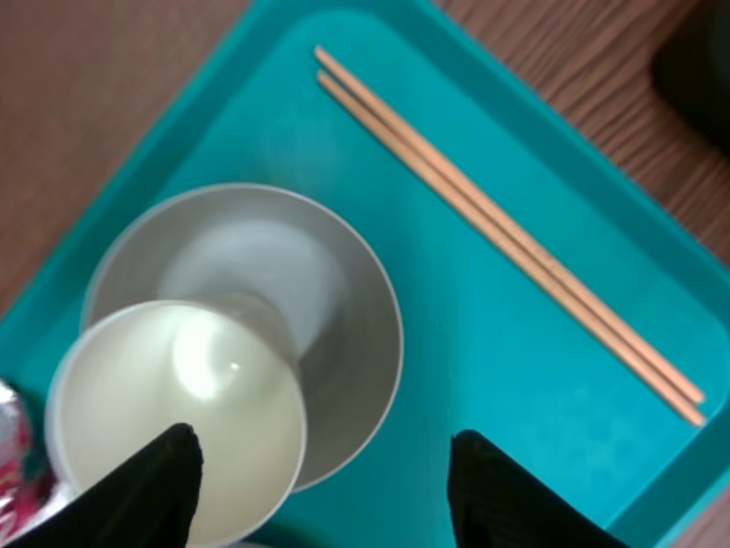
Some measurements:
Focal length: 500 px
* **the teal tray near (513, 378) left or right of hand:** right
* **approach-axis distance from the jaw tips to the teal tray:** 12.1 cm
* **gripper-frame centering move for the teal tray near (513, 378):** right: 9.0 cm, down: 7.7 cm
